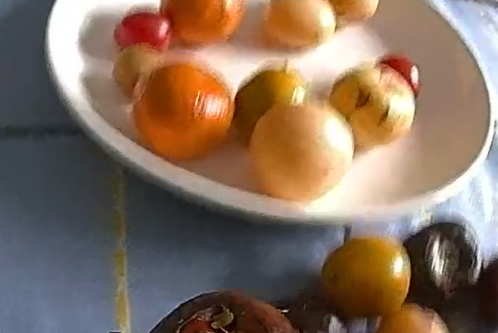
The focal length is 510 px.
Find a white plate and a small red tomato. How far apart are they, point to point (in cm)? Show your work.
White plate: at (399, 178), depth ≈ 24.9 cm
Small red tomato: at (142, 27), depth ≈ 25.4 cm
Difference across the image ≈ 15.5 cm
Depth difference = 25.4 − 24.9 = 0.5 cm
Straight-line distance = √(difference across the image² + depth difference²) = √(15.5² + 0.5²) = 15.5 cm
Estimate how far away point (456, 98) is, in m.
0.28
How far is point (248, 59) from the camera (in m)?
0.29
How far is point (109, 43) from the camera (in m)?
0.28
